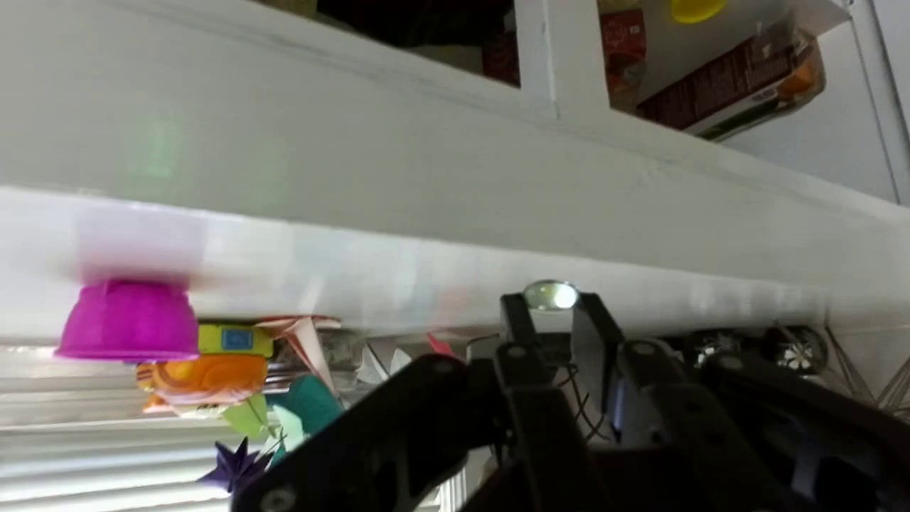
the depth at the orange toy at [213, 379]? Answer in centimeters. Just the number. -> 37.5
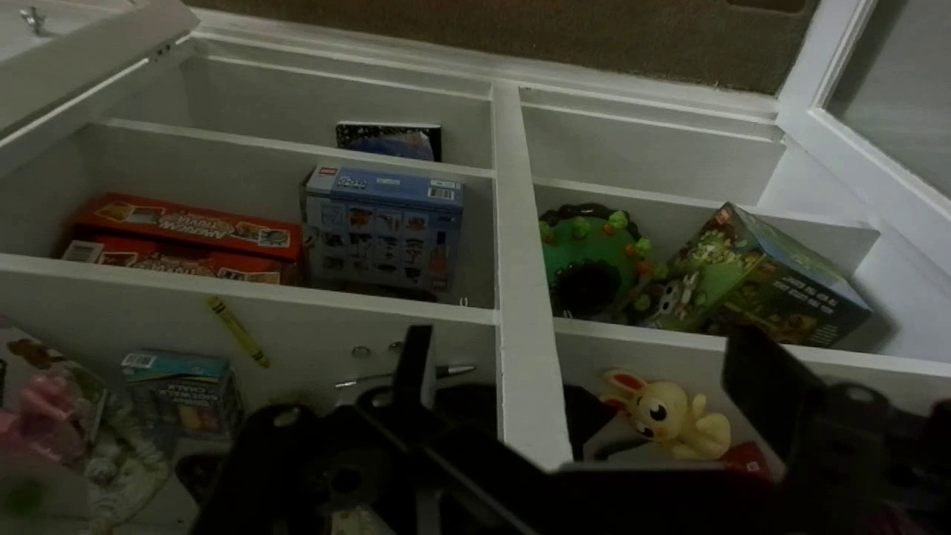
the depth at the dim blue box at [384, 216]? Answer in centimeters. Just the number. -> 66.8
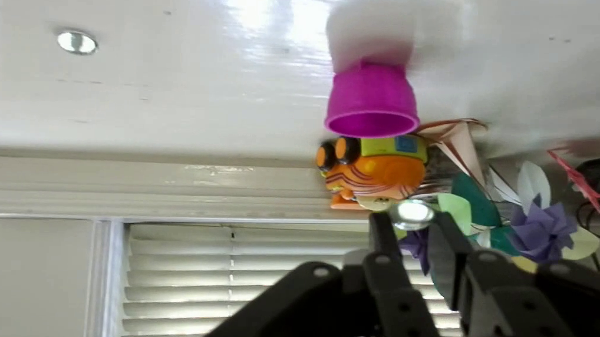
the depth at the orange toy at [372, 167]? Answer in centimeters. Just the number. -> 39.2
